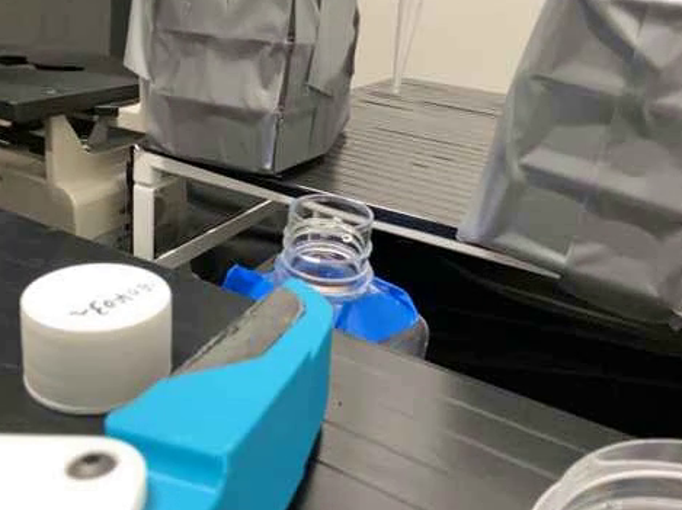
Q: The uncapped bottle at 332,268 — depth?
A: 9.9 inches
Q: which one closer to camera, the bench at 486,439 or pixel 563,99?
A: the bench at 486,439
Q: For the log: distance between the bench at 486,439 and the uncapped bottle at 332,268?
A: 3.8 inches
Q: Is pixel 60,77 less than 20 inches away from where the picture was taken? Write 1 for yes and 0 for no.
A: 1
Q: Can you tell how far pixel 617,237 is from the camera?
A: 10.5 inches
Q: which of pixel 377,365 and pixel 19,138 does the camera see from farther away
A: pixel 19,138
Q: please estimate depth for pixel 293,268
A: 10.0 inches
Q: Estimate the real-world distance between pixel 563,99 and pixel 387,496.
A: 6.9 inches
